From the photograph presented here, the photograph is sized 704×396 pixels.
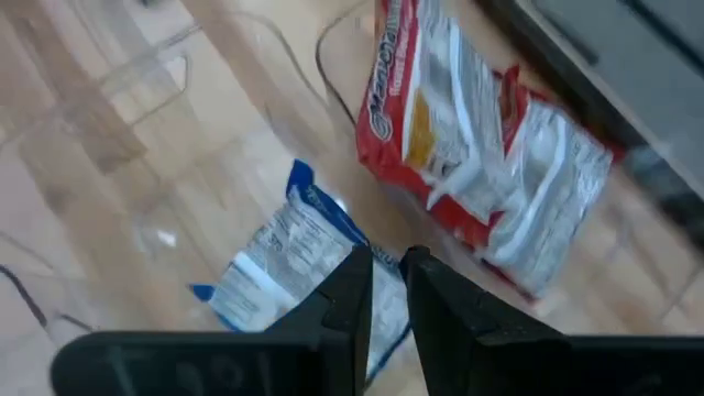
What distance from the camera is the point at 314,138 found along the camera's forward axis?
29.0 centimetres

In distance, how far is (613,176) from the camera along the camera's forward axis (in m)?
0.306

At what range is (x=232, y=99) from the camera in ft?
0.960

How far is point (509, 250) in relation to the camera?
214 mm

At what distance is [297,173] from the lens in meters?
0.282

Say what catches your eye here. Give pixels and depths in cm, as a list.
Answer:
- red packet (483, 175): 17.1 cm
- blue-and-white noodle packet (288, 262): 22.8 cm

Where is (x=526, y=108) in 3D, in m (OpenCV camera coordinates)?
(0.111, -0.061, 0.231)

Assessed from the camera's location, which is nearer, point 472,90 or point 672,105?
point 472,90

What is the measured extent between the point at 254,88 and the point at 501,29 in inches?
9.04

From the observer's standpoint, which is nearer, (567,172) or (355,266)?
(355,266)

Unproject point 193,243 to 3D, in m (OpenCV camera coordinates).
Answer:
(-0.124, 0.032, 0.265)

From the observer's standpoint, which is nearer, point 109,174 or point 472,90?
point 472,90

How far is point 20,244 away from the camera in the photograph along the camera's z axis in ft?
0.841

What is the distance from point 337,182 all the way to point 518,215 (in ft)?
0.446

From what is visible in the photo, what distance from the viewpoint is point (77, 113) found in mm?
281

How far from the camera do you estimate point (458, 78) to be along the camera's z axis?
187mm

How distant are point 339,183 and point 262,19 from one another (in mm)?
165

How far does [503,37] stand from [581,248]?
0.653 ft
